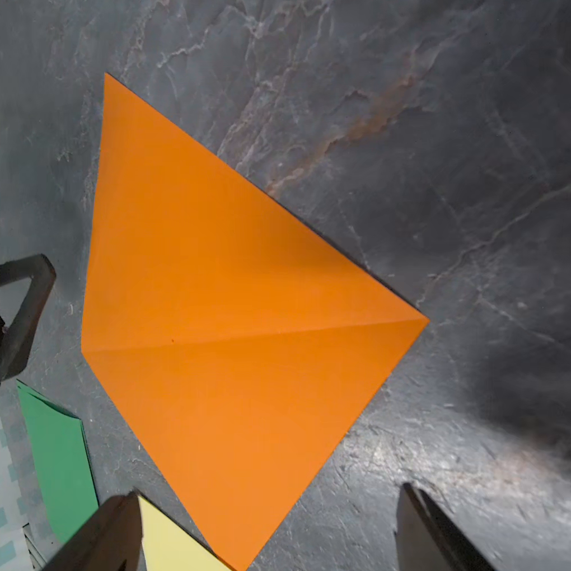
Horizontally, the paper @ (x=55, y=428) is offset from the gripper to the left.
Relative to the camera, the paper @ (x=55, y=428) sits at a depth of 15.2 inches.
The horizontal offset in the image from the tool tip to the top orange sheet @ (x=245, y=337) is 0.3 inches left.
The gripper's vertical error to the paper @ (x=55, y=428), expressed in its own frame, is 7.3 inches down.
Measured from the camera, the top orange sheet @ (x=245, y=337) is 6.5 inches away.
